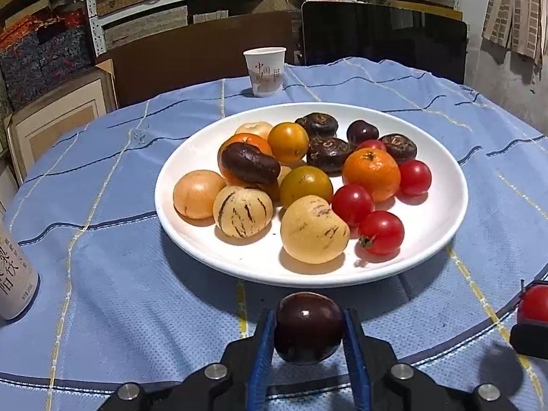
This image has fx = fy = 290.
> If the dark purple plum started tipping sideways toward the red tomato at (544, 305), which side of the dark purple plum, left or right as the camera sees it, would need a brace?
right
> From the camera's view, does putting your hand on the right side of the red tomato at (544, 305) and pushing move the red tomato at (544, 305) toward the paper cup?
yes
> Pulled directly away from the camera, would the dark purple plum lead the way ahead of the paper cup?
no
